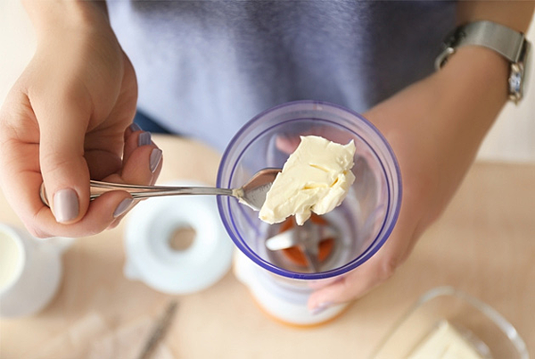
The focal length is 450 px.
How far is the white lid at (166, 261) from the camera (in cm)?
54.4
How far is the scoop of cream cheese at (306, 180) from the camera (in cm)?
30.8
